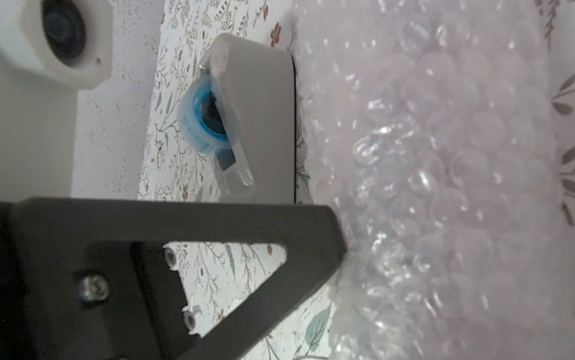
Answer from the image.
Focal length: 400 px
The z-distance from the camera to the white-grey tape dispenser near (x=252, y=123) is 25 cm.
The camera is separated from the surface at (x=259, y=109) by 26 cm.
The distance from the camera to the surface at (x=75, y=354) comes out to 9 cm.
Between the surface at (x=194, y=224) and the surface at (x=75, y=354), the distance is 4 cm.
